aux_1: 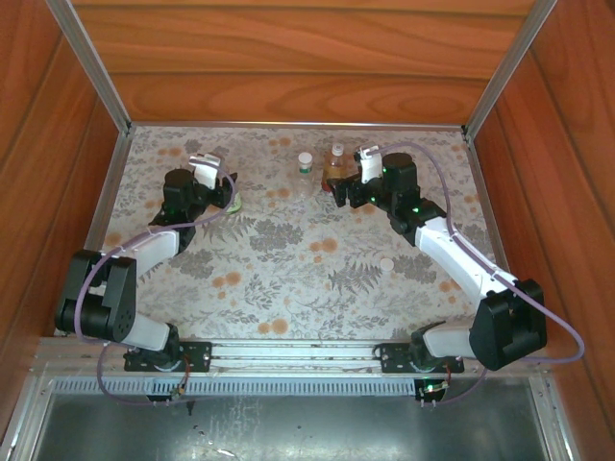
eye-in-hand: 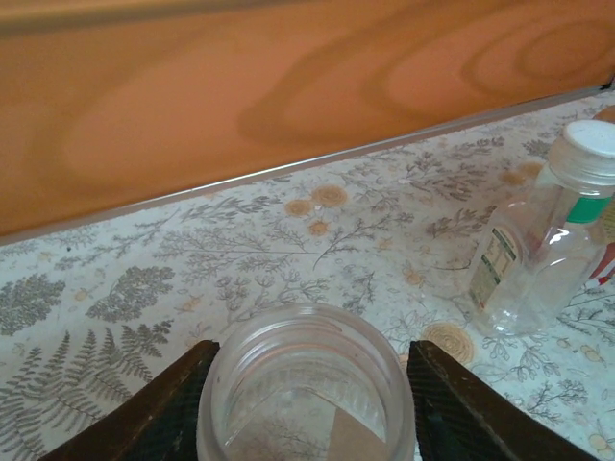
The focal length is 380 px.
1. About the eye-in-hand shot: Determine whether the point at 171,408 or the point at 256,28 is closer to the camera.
point at 171,408
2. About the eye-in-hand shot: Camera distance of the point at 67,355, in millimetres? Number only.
282
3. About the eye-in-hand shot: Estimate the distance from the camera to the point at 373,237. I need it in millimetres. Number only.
374
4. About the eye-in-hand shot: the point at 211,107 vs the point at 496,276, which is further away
point at 211,107
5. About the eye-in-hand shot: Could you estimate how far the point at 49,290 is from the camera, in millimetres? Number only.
327
